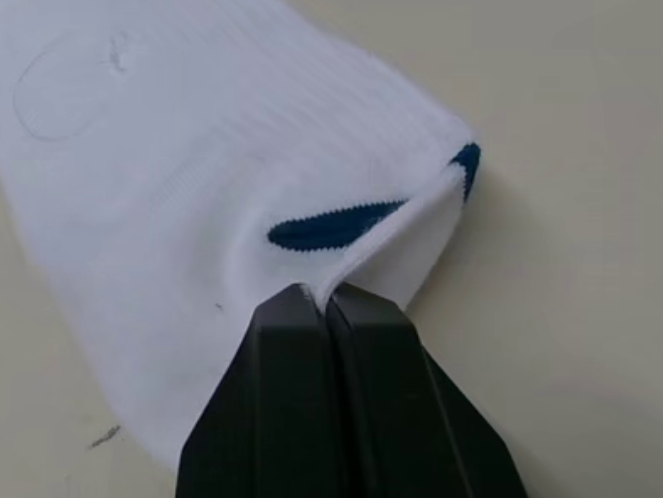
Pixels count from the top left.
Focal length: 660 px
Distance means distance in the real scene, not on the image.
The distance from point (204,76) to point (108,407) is 7.4 cm.
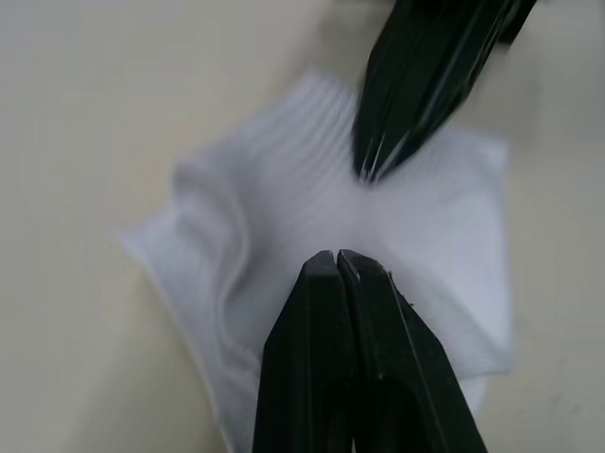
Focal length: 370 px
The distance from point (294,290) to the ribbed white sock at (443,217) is 6.2 cm.
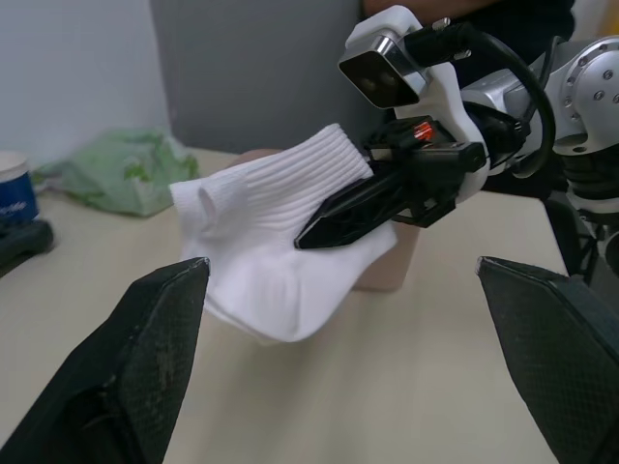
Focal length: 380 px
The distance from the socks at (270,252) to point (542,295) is 13.9 cm.
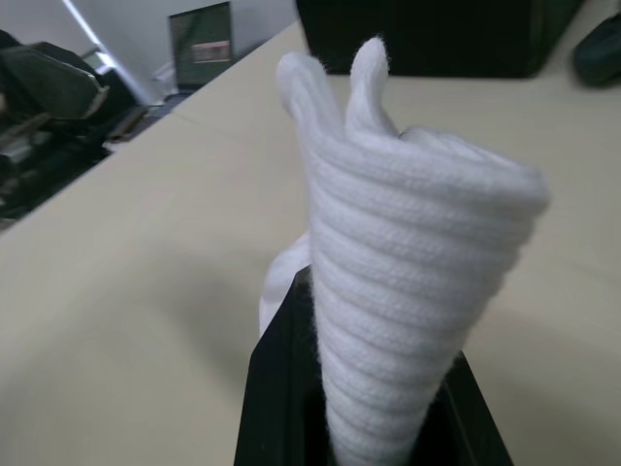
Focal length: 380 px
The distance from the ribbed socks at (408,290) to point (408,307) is 0.2 cm.
